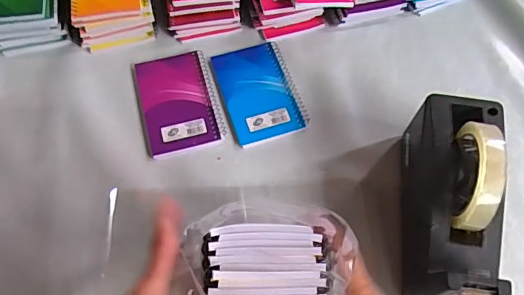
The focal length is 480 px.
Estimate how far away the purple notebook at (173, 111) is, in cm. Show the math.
Opposite edges: (167, 57), (189, 150)
Real size ≈ 11.4 cm
Apparent size = √((189 - 167)² + (150 - 57)²) = 96 px
Depth = focal length × real size / apparent size = 480 × 11.4 / 96 = 57.0 cm
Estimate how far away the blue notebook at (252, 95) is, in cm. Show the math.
Opposite edges: (242, 48), (274, 138)
Real size ≈ 11.6 cm
Apparent size = √((274 - 242)² + (138 - 48)²) = 96 px
Depth = focal length × real size / apparent size = 480 × 11.6 / 96 = 58.0 cm
